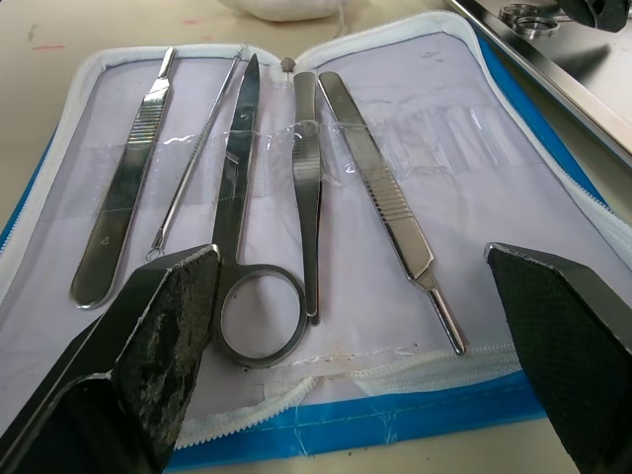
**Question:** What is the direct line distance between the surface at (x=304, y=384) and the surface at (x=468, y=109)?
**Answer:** Roughly 11.5 cm.

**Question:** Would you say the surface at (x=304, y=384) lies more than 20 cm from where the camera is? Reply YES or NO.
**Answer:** NO.

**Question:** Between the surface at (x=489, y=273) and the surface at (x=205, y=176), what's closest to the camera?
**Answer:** The surface at (x=489, y=273).

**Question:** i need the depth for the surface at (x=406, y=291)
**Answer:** Roughly 10.1 cm.

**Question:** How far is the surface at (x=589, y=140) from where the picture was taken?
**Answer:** Roughly 13.7 cm.

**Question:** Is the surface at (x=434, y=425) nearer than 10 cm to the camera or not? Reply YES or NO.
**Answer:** YES.

